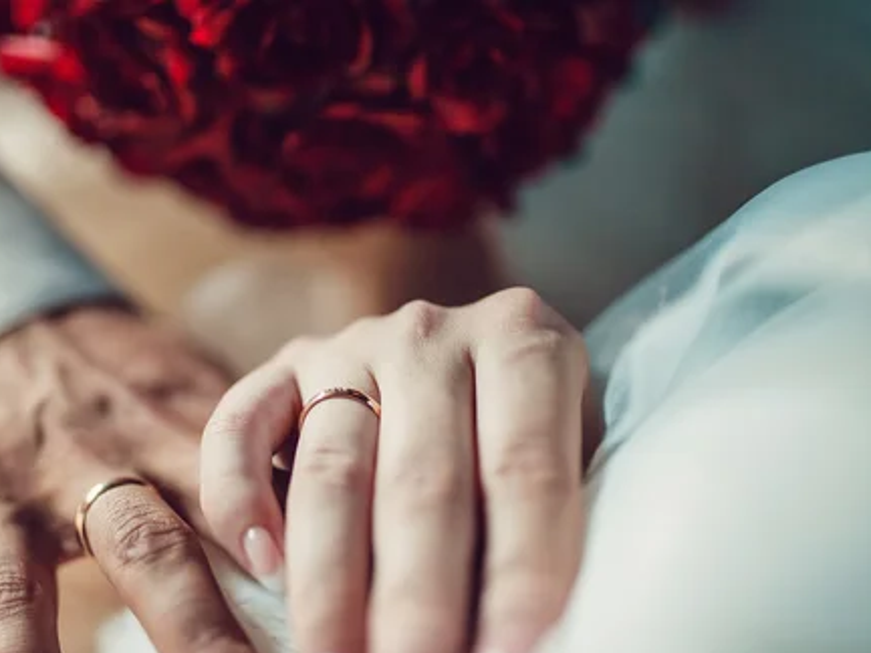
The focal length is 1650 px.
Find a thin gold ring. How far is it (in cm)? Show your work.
Position in the image: (341, 396)
Edge pixels: (305, 404), (376, 400)
Span in the image = sqrt((376 - 305)**2 + (404 - 400)**2) = 71 px
Physical span ~ 1.8 cm
Distance = focal length * physical span / span in the image = 1650 * 1.8 / 71 = 41.8 cm
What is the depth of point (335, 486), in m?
0.397
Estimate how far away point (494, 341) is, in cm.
42.3
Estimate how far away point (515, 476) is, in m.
0.392
